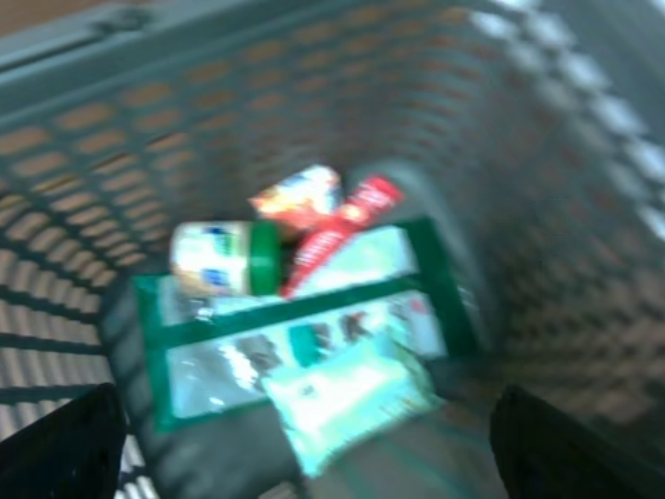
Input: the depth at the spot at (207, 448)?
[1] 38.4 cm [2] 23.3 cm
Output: [1]
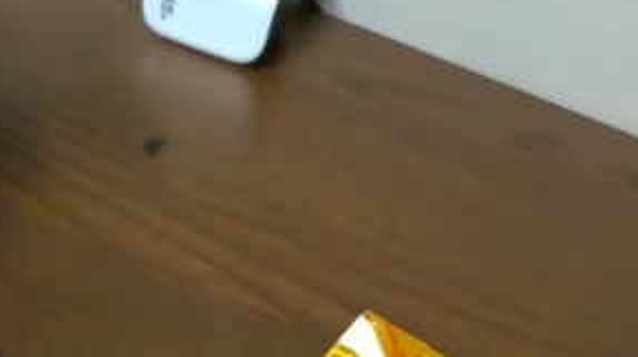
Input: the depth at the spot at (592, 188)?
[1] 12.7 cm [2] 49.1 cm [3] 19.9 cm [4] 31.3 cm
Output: [2]
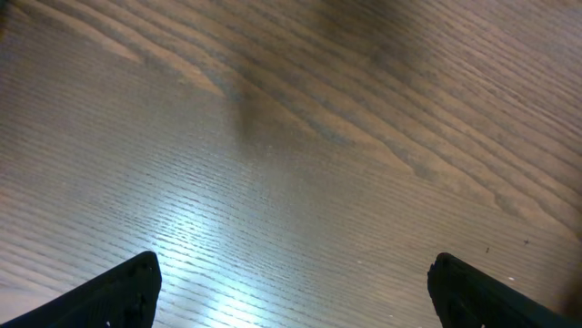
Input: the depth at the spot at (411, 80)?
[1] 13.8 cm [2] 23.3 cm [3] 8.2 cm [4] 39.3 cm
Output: [2]
